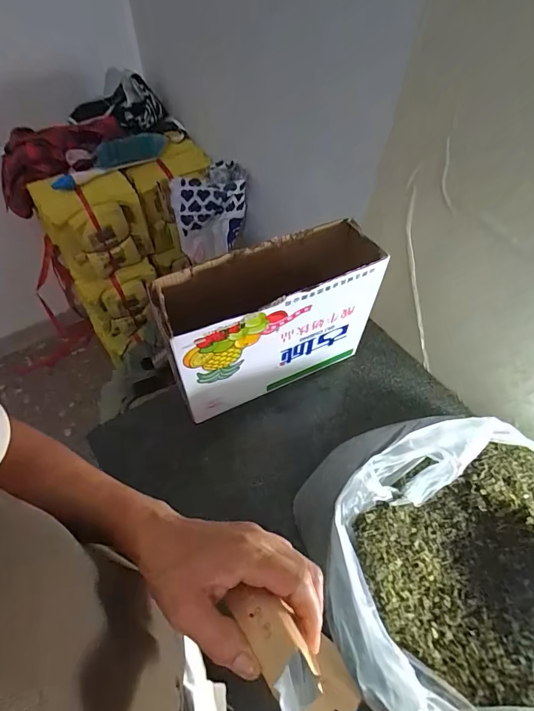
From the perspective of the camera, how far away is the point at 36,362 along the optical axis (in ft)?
5.729

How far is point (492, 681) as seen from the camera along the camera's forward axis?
399 millimetres

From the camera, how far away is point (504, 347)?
1.963ft

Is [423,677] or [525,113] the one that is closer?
[423,677]

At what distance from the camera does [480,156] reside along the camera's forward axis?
0.496 metres

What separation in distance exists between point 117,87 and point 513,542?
1.828 metres

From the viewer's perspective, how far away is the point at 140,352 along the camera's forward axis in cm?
122.2

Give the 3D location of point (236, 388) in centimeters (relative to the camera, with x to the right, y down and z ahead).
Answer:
(-5.2, 5.8, 66.7)

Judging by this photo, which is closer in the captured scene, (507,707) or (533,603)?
(507,707)

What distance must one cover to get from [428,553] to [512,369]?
314 mm

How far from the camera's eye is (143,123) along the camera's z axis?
1.205m

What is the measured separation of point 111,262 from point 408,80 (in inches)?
36.76

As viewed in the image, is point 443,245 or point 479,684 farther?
point 443,245

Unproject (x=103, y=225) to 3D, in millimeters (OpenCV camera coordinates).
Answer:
(-457, -364, 1081)

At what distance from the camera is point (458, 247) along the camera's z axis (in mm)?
593

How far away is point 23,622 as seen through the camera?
18.6 centimetres

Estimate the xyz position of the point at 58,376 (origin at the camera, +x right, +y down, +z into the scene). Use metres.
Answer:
(-0.922, 0.093, 1.705)

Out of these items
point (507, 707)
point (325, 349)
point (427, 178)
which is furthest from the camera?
point (325, 349)

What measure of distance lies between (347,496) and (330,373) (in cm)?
33.2

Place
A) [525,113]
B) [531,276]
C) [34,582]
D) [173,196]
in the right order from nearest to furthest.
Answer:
[34,582], [525,113], [531,276], [173,196]

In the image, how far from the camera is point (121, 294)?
49.58 inches

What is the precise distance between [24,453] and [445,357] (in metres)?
0.675

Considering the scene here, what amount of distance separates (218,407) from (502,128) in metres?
0.561
